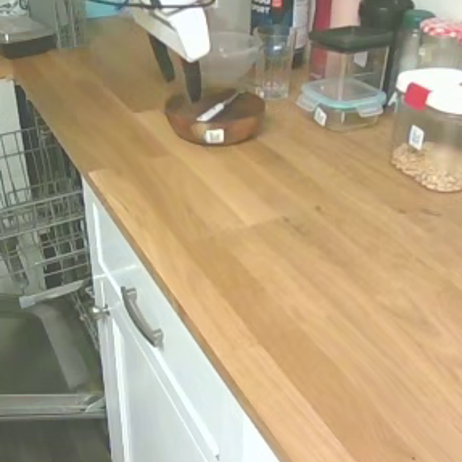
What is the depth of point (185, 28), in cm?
88.0
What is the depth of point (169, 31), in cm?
92.5
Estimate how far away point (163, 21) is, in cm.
93.7
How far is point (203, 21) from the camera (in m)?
0.888
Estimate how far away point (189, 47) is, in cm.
89.4
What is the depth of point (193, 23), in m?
0.882
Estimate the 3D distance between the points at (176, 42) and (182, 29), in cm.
4.7
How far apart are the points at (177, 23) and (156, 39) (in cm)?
15.4
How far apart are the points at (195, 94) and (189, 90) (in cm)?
1.5
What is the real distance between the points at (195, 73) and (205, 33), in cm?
9.2
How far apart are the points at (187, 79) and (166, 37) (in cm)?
7.2
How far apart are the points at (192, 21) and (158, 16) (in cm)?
8.8
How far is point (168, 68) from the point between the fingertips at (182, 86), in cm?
4.4
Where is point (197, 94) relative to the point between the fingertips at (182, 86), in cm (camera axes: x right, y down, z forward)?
2.5, 1.9, -3.8
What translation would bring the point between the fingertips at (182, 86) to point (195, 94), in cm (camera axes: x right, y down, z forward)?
2.2, 2.0, -4.0
